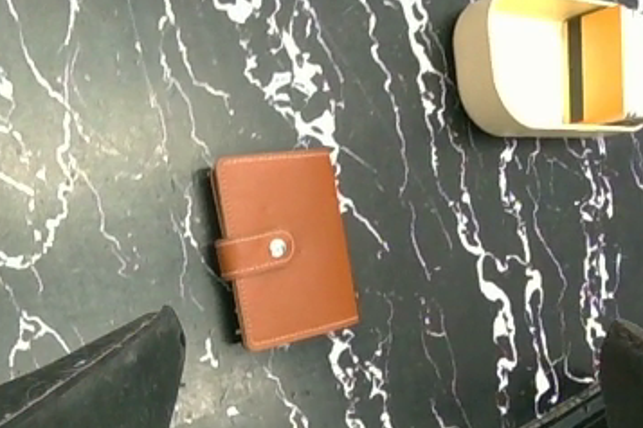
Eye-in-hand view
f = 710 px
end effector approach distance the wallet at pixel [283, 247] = 16.2 cm
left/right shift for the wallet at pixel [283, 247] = left 6.0 cm
